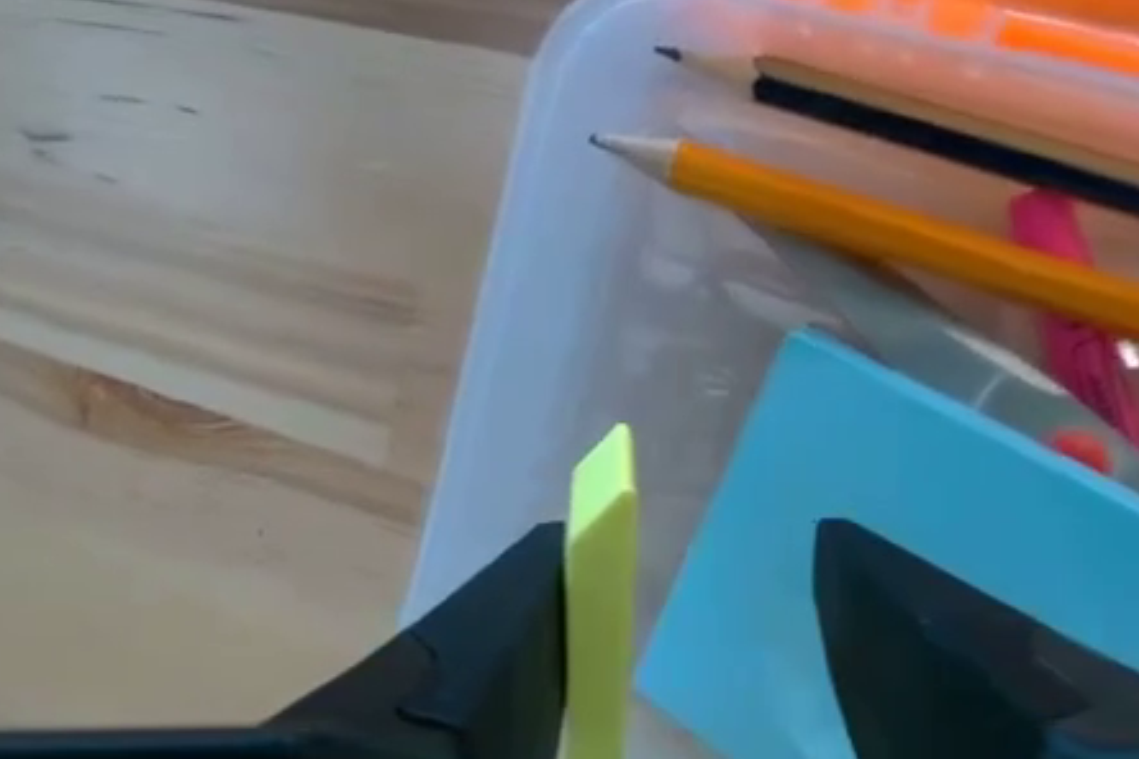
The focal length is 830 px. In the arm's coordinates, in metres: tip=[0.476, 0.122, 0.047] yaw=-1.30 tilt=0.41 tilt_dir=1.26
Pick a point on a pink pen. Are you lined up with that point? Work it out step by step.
Pink pen: at (1088, 367)
Going straight down, the gripper lands at: (746, 505)
Error right in the image ≈ 0.050 m
Error up in the image ≈ 0.023 m
Image right, in the arm's axes = (cos(yaw), sin(yaw)) = (cos(-1.30), sin(-1.30)) = (0.267, -0.964)
Image up, in the arm's axes = (-sin(yaw), cos(yaw)) = (0.964, 0.267)
Move = error right * image right + error up * image up = 0.050 * (0.267, -0.964) + 0.023 * (0.964, 0.267) = (0.036, -0.042) m
Target = tip + move = (0.476, 0.122) + (0.036, -0.042) = (0.512, 0.080) m
Length of the move = sqrt(0.036^2 + (-0.042)^2) = 0.055 m
Lined up (within 0.02 m)? 0.055 >= 0.02, so no
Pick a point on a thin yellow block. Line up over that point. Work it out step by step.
Thin yellow block: at (599, 629)
Going straight down, the gripper lands at: (746, 505)
Error right in the image ≈ -0.007 m
Error up in the image ≈ -0.004 m
Image right, in the arm's axes = (cos(yaw), sin(yaw)) = (cos(-1.30), sin(-1.30)) = (0.267, -0.964)
Image up, in the arm's axes = (-sin(yaw), cos(yaw)) = (0.964, 0.267)
Move = error right * image right + error up * image up = -0.007 * (0.267, -0.964) + (-0.004) * (0.964, 0.267) = (-0.006, 0.006) m
Target = tip + move = (0.476, 0.122) + (-0.006, 0.006) = (0.470, 0.128) m
Length of the move = sqrt((-0.006)^2 + 0.006^2) = 0.008 m
Lined up before the move (within 0.02 m)? 0.008 < 0.02, so yes
